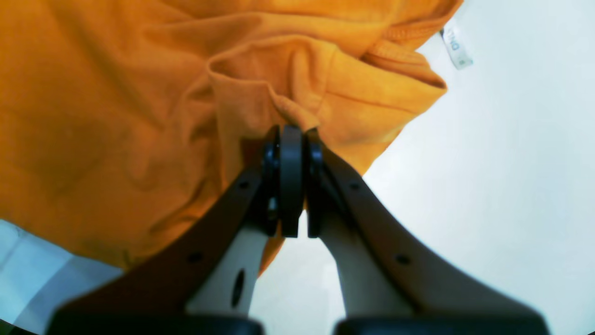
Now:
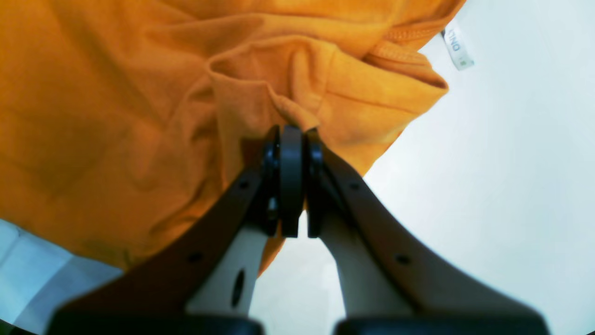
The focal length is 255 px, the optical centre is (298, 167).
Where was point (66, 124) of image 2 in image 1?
[67, 125]
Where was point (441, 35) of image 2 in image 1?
[440, 34]
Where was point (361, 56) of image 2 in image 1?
[360, 56]
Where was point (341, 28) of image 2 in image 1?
[340, 28]
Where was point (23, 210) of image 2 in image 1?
[23, 210]
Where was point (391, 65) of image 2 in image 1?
[390, 65]
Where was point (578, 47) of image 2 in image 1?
[576, 46]
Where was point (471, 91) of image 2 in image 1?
[470, 90]
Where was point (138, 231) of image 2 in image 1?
[138, 230]
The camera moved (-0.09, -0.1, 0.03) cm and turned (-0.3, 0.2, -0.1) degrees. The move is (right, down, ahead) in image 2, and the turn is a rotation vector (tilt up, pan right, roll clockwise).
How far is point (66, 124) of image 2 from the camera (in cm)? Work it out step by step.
In image 1: (67, 125)
Lens distortion: small
Without the rotation = (67, 125) rotated by (0.3, -0.2, 0.1) degrees = (65, 123)
Shift in x = 65 - 66 = -1 px, too small to triangulate
Depth by eye ≈ 14.1 cm
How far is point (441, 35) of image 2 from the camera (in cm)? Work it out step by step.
In image 1: (440, 34)
Lens distortion: small
Without the rotation = (440, 34) rotated by (0.3, -0.2, 0.1) degrees = (439, 33)
Shift in x = 439 - 441 = -2 px, too small to triangulate
Depth by eye ≈ 15.7 cm
